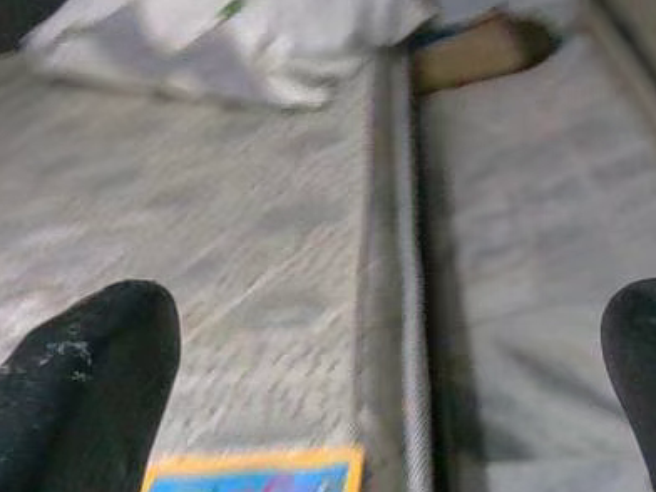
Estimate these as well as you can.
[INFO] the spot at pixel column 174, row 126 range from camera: 102.9 cm
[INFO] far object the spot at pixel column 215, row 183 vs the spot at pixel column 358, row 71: the spot at pixel column 358, row 71
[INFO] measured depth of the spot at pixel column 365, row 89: 97.0 cm
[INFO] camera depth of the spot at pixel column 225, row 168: 89.7 cm
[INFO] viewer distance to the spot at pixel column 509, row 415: 97.2 cm
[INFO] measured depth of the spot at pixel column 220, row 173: 89.2 cm
